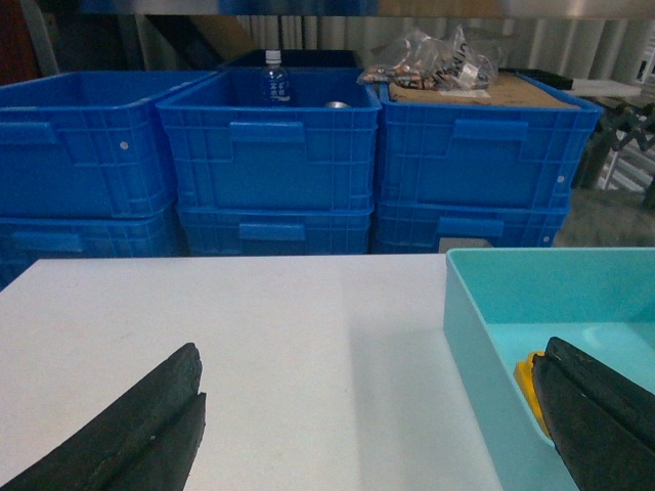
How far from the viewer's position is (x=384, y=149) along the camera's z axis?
647 mm

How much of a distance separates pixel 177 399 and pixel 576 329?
1.638ft

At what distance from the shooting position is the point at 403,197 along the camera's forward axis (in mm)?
677

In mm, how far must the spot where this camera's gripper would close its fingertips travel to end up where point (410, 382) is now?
338

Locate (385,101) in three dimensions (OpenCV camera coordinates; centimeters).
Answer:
(7.0, -22.9, 61.6)

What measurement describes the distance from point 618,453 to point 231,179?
0.604 meters

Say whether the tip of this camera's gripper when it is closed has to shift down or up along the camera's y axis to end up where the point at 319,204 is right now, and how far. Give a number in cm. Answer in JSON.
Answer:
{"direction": "up", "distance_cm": 10.2}

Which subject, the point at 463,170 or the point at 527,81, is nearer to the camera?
the point at 463,170

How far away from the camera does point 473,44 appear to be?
2.682ft

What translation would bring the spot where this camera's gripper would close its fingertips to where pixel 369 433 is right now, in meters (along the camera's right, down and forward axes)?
(0.019, 0.133, 0.263)

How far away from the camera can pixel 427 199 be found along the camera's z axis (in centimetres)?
67.7

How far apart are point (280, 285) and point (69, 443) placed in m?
0.495

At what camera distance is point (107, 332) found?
0.480 m

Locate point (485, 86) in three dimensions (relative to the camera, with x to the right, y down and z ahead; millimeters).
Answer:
(286, -329, 802)

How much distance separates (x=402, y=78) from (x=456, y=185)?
0.253 metres

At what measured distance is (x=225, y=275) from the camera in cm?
58.1

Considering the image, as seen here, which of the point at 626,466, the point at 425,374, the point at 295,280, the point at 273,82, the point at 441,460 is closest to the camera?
the point at 626,466

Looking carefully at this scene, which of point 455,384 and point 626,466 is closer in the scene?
point 626,466

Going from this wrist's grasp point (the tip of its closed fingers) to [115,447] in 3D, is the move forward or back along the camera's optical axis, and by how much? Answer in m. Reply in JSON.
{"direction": "back", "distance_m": 0.031}

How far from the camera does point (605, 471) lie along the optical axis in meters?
0.082

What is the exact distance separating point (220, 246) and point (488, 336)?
0.483 m

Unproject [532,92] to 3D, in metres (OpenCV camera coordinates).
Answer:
(0.359, -0.302, 0.763)

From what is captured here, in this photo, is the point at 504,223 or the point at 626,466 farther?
the point at 504,223

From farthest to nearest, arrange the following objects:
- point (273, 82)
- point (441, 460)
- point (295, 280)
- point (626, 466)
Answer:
1. point (273, 82)
2. point (295, 280)
3. point (441, 460)
4. point (626, 466)

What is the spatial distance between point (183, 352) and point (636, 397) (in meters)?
0.092

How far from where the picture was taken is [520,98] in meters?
0.724

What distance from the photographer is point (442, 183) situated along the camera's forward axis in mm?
660
